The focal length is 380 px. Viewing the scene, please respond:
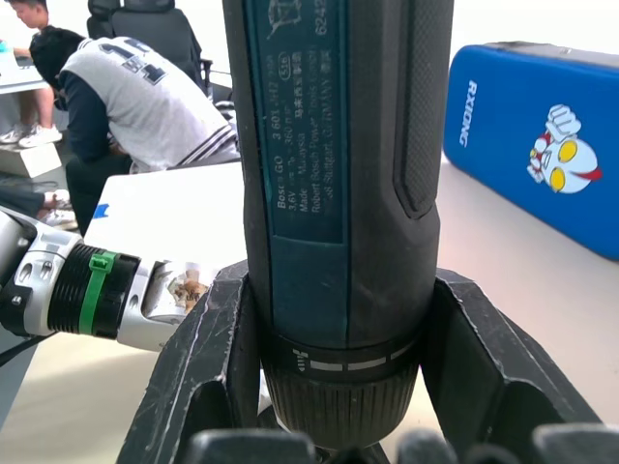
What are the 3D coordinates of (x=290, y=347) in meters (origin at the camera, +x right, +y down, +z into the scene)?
(-0.004, 0.022, 0.072)

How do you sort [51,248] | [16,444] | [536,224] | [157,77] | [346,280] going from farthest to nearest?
[157,77] > [536,224] > [16,444] > [51,248] > [346,280]

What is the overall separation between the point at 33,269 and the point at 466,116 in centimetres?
59.9

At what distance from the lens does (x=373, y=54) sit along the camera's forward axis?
0.053 m

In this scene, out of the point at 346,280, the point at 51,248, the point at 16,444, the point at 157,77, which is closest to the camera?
the point at 346,280

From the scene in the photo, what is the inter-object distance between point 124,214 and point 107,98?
90.5cm

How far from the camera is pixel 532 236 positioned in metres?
0.476

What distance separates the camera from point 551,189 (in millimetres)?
483

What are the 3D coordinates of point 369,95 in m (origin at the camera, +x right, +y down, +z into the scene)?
(0.009, -0.019, 0.054)

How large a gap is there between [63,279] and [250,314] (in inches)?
7.79

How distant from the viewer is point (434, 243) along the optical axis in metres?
0.068

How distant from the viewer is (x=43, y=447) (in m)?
0.266

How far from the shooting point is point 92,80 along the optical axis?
4.007 feet

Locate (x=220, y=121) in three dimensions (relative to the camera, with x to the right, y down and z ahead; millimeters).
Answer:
(-346, -417, 1462)

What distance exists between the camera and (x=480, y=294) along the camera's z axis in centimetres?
7.1

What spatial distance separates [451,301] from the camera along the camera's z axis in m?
0.071

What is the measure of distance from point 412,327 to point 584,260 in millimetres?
467

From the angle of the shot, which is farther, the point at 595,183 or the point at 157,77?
the point at 157,77

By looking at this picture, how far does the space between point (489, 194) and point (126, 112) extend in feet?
3.888

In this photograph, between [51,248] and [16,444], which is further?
[16,444]

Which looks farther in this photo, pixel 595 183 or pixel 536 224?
pixel 536 224

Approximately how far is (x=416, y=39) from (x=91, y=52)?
1.494 metres

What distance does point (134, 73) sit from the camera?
1.257 meters
